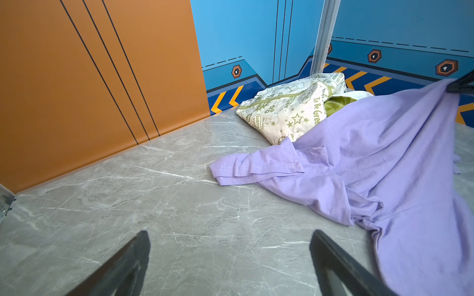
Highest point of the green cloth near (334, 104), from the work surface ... 11.2 cm
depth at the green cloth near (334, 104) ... 39.9 cm
